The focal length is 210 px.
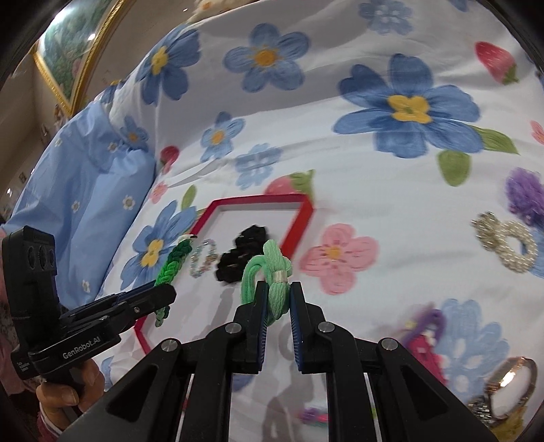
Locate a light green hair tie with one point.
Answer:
(272,272)

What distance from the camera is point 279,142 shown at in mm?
379

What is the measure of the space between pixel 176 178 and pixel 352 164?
482mm

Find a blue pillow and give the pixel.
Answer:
[85,177]

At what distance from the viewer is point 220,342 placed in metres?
0.069

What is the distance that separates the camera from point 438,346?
0.358 feet

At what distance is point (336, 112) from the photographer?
0.335 m

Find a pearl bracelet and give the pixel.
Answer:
[510, 248]

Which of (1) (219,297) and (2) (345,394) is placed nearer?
(2) (345,394)

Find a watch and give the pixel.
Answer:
[510,384]

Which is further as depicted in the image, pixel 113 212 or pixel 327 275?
pixel 113 212

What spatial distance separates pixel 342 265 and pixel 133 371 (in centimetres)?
19.3

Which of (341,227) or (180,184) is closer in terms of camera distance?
(341,227)

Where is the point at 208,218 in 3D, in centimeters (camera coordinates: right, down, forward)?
(-13.0, -2.8, 38.3)

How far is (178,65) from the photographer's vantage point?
0.343m

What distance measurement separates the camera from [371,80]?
28.8cm

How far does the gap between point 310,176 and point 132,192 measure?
1.970 feet

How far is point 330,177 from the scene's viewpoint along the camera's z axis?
27.3cm

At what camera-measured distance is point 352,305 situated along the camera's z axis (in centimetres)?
17.2

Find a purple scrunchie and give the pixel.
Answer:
[527, 194]

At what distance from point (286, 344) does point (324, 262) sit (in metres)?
0.093

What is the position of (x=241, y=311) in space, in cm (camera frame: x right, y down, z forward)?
(-1.7, 3.7, 9.4)
